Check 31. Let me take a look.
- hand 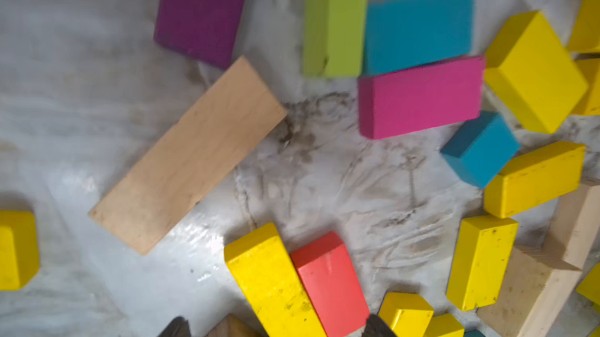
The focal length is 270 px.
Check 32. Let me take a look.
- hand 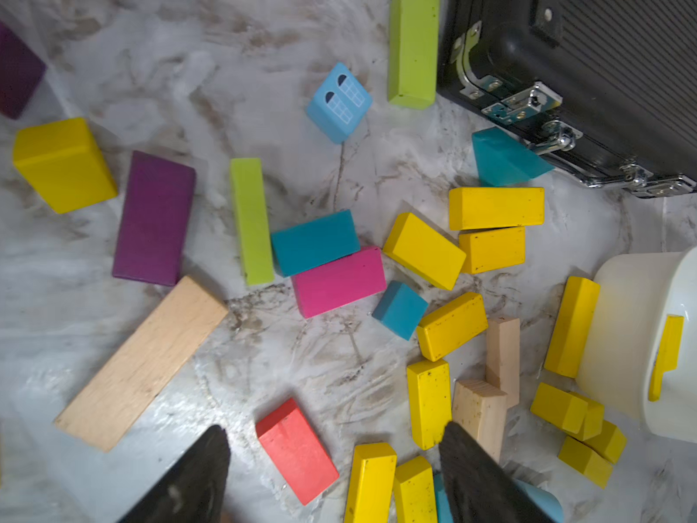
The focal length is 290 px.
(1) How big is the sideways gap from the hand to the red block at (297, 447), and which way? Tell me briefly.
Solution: For the red block at (297, 447): 0.024m left.
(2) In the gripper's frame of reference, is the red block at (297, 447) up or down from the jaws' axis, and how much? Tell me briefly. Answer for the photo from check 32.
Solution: 0.089m down.
